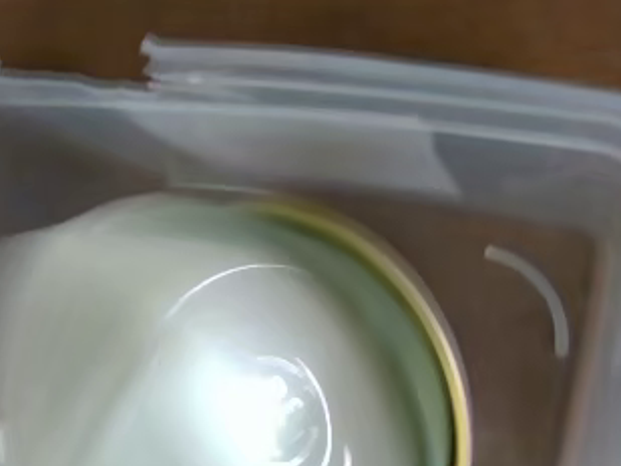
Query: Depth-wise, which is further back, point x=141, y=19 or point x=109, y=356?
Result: Comparing point x=141, y=19 with point x=109, y=356, the object at greater depth is point x=141, y=19.
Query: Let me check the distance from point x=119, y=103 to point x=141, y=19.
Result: Between point x=119, y=103 and point x=141, y=19, the distance is 12.9 centimeters.
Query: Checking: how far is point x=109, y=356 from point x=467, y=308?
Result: In the real scene, point x=109, y=356 and point x=467, y=308 are separated by 11.1 centimeters, point to point.
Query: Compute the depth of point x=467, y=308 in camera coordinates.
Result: From the viewpoint of this photo, point x=467, y=308 is 20.6 centimeters away.
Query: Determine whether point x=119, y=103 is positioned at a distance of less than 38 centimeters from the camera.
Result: yep
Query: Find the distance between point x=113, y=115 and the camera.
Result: Judging by eye, point x=113, y=115 is 16.2 centimeters from the camera.
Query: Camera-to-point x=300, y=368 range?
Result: From where the picture was taken, point x=300, y=368 is about 13.7 centimeters away.
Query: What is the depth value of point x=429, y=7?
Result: Point x=429, y=7 appears at a camera distance of 22.2 centimeters.
